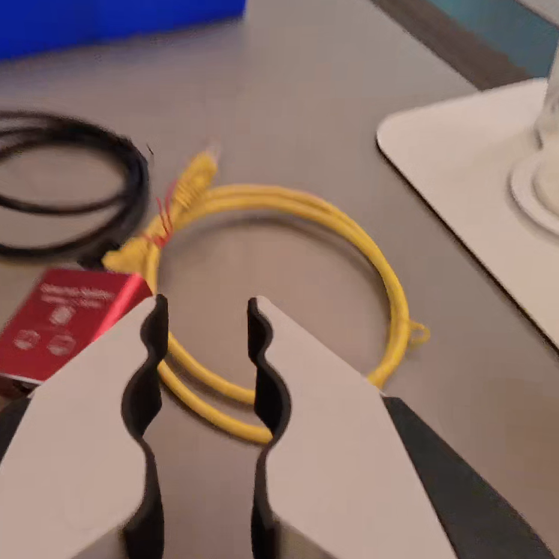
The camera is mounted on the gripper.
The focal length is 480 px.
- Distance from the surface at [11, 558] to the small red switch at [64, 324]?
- 6.1 in
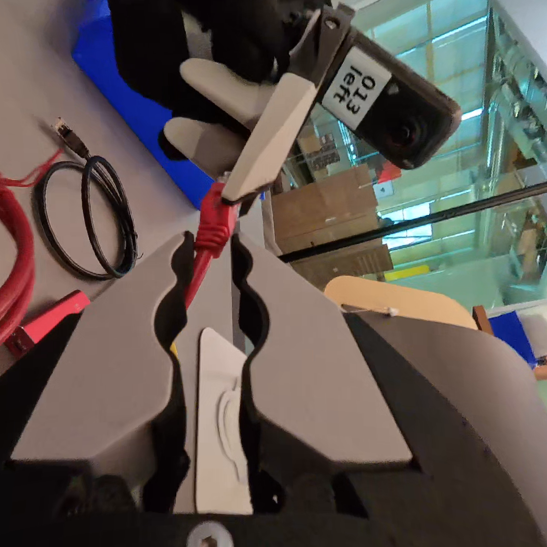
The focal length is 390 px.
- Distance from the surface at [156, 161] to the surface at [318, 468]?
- 19.5 in
